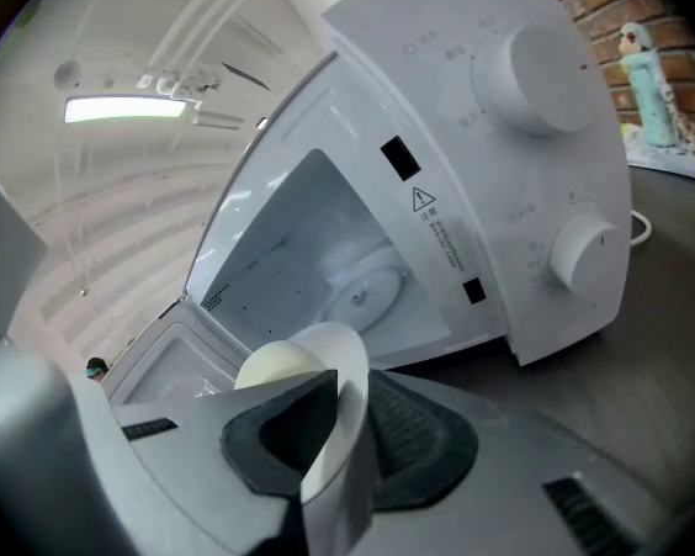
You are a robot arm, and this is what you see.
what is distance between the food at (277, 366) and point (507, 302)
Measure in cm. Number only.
16.1
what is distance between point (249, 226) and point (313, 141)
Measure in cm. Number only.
8.4
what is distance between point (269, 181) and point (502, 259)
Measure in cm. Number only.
14.5
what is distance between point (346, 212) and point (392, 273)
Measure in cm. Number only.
17.0
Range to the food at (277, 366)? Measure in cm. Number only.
13.1
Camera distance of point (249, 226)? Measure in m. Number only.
0.139
